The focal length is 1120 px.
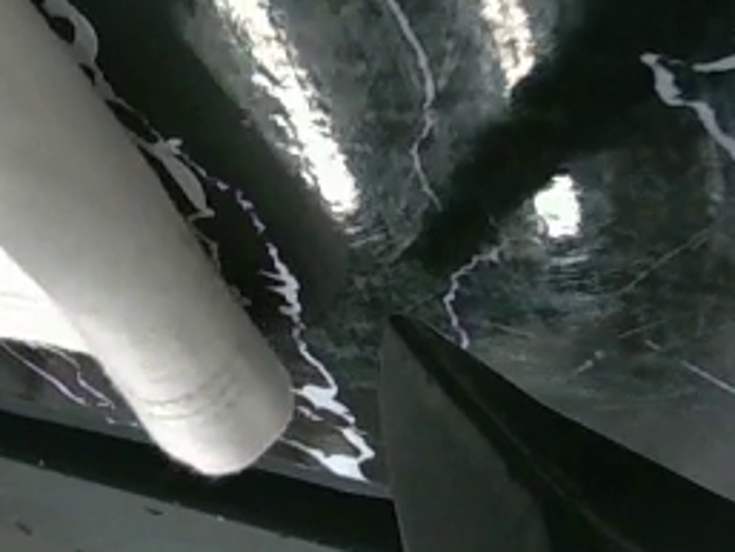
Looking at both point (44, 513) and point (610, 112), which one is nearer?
point (610, 112)

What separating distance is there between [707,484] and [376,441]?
5.7 cm

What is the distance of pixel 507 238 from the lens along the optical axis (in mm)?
140

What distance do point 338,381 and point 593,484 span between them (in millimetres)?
101

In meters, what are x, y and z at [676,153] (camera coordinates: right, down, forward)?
(0.030, -0.013, 0.118)

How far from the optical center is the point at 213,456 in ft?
0.559

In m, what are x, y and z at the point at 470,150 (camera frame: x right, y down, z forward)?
(0.011, -0.014, 0.128)

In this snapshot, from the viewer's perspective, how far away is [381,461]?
216 mm

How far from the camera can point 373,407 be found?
19.6 cm

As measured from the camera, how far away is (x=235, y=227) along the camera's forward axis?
15.9 cm

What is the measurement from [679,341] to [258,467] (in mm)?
144

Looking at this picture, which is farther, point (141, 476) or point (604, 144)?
point (141, 476)

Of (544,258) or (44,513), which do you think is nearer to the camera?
(544,258)

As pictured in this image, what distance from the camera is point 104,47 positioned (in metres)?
0.132

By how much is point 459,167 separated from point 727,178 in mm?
28

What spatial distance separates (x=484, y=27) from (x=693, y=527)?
0.050 m

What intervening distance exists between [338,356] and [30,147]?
0.237 ft

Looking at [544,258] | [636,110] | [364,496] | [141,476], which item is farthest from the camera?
[141,476]

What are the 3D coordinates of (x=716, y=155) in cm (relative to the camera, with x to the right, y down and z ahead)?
(3.4, -1.2, 11.6)

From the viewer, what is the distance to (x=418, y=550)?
0.134 metres

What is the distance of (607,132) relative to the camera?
11.8 centimetres

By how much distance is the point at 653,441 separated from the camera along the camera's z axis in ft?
0.566

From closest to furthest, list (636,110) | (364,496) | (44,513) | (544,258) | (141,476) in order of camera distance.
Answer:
1. (636,110)
2. (544,258)
3. (364,496)
4. (141,476)
5. (44,513)
